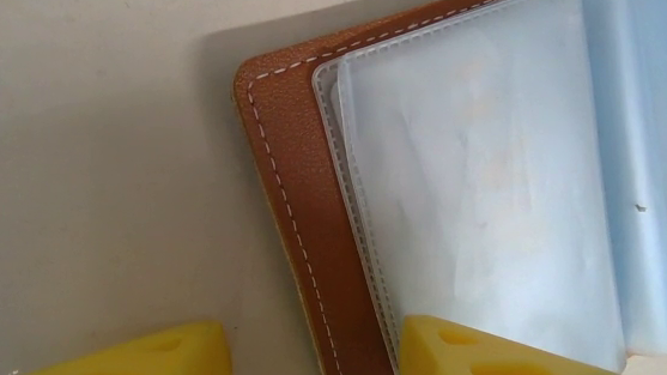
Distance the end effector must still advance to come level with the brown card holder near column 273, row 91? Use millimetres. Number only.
12
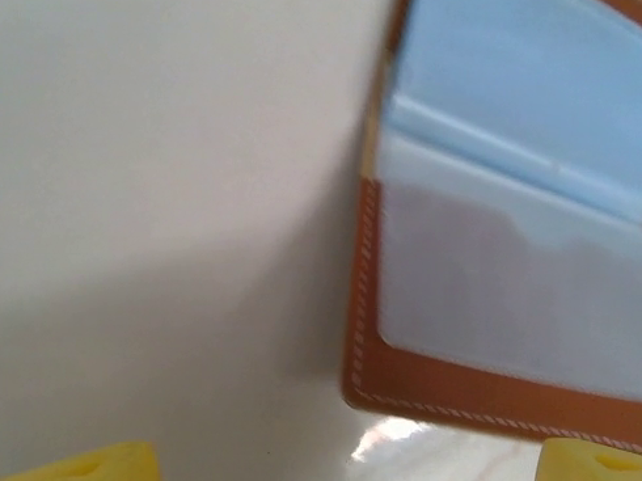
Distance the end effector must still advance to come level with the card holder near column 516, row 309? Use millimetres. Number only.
44
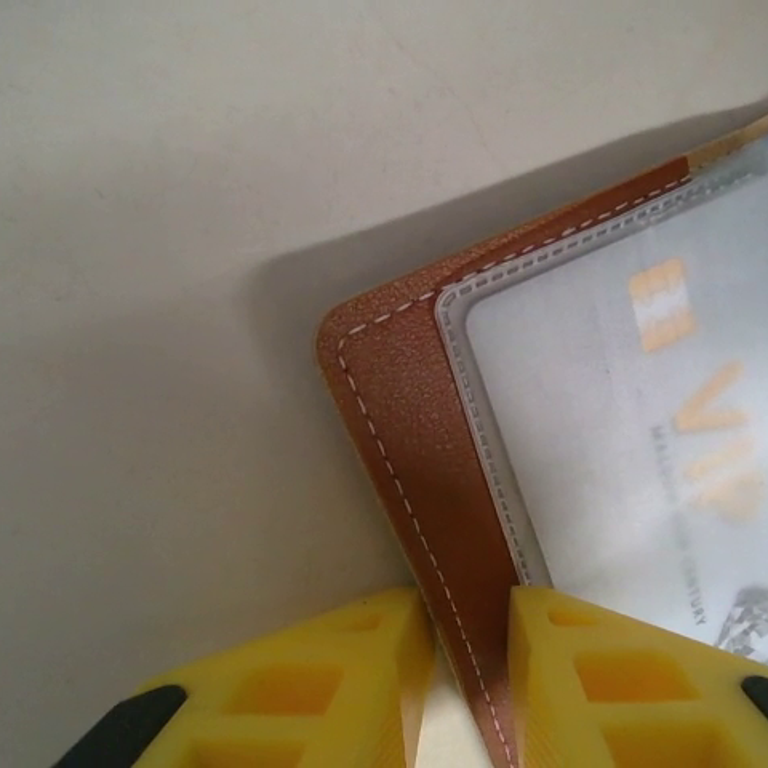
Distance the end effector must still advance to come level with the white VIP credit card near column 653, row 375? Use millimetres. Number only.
15
